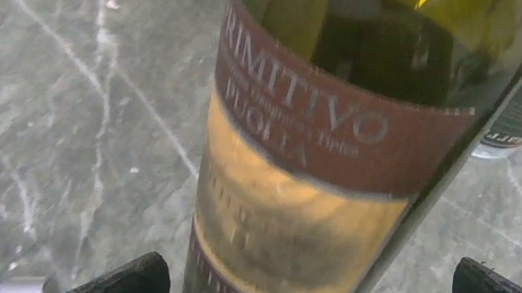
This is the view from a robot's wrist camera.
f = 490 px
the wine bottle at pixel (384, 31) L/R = Right.
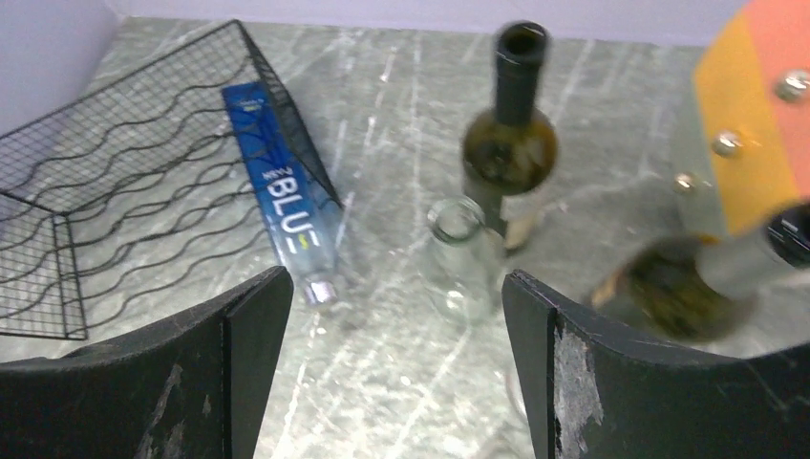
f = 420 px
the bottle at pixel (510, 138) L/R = Right.
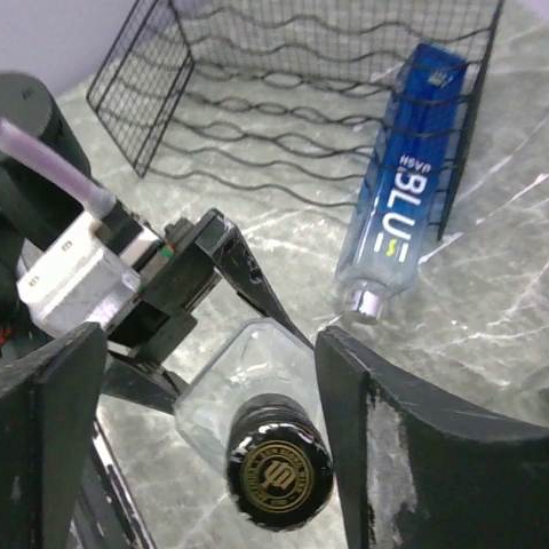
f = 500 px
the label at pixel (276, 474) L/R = Right.
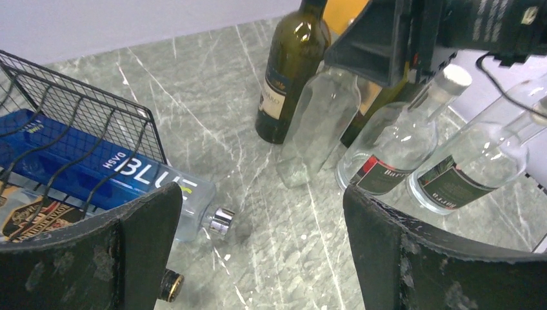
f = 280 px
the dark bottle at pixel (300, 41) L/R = Right.
